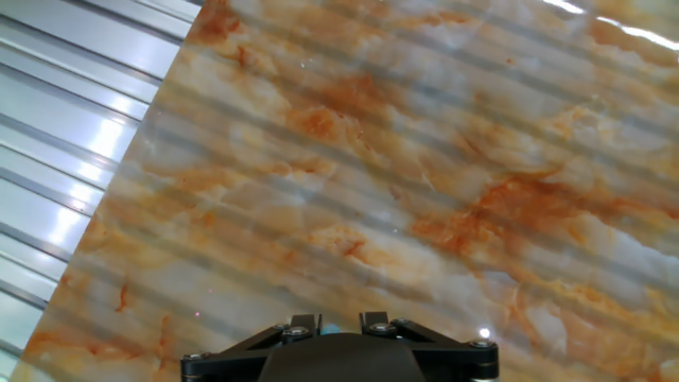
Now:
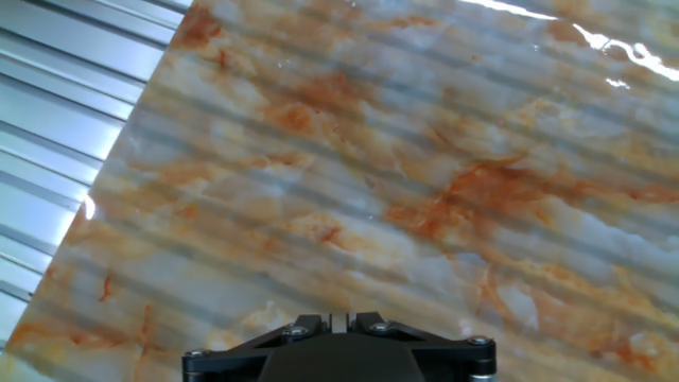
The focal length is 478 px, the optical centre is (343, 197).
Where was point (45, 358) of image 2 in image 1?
[61, 368]
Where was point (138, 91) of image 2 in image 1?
[153, 90]
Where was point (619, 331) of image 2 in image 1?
[650, 357]
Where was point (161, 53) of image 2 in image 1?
[177, 48]
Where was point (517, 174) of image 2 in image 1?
[551, 188]
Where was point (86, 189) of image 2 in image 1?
[101, 193]
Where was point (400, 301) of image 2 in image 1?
[424, 320]
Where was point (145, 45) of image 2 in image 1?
[159, 38]
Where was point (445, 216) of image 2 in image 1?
[473, 232]
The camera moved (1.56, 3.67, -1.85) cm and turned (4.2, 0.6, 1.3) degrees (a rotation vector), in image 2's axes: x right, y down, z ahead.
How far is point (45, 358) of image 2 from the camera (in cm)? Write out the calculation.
Match in image 1: (61, 368)
Lens distortion: small
With the camera's turn undone = (61, 368) rotated by (-4.2, -0.6, -1.3) degrees = (50, 417)
Disparity in y = 417 - 358 = 59 px
Pixels from centre = 417 - 197 = 220 px
Depth = (focal length × move down - pixels from centre × move ahead) / disparity = (478 × 3.67 - 220 × (-1.85)) / 59 = (1754.26 - (-407)) / 59 = 2161.26 / 59 = 36.6 cm
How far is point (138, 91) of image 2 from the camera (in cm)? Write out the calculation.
Match in image 1: (153, 90)
Lens distortion: small
With the camera's turn undone = (153, 90) rotated by (-4.2, -0.6, -1.3) degrees = (148, 130)
Disparity in y = 130 - 91 = 39 px
Pixels from centre = 130 - 197 = -67 px
Depth = (focal length × move down - pixels from centre × move ahead) / disparity = (478 × 3.67 - (-67) × (-1.85)) / 39 = (1754.26 - 123.95) / 39 = 1630.31 / 39 = 41.8 cm
